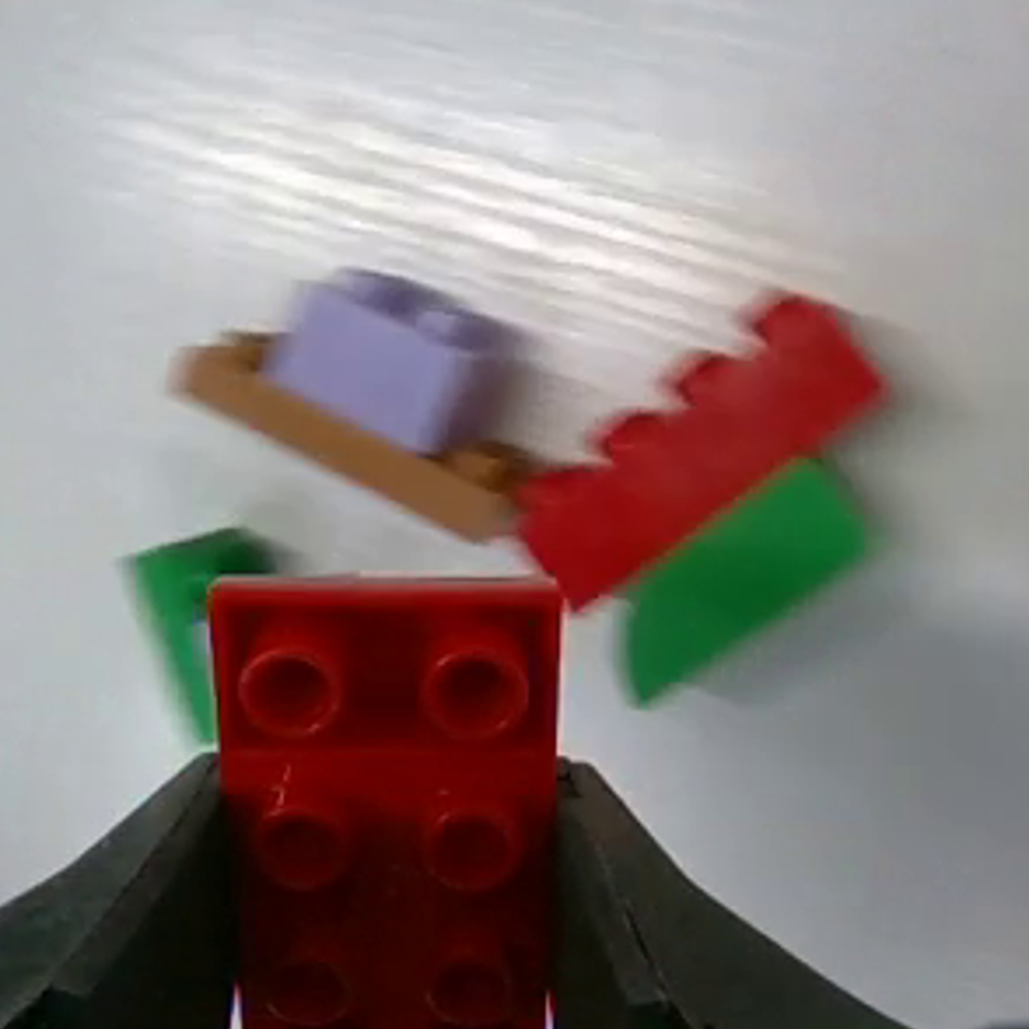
Measured across, the green brick at (792, 537) comes to 1.8 cm.
Along the camera's viewing axis, the green brick at (792, 537) is 22.0 cm out.
Seen from the camera, the red lego at (390, 705) lies at a depth of 13.3 cm.
